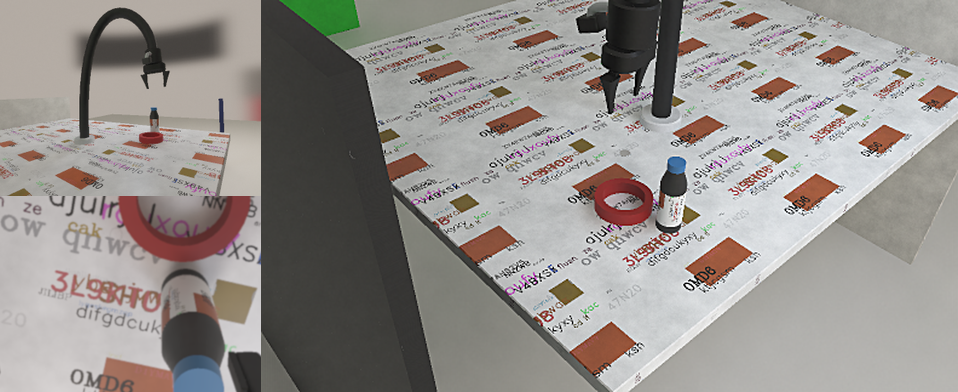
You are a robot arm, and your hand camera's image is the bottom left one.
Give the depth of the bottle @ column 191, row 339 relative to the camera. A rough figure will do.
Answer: 10 inches
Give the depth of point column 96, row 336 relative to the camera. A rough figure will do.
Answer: 15 inches
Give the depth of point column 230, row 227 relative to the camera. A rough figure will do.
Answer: 12 inches
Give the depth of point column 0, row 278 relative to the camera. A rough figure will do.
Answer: 14 inches
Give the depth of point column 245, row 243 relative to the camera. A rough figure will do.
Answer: 13 inches
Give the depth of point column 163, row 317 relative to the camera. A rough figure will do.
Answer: 11 inches
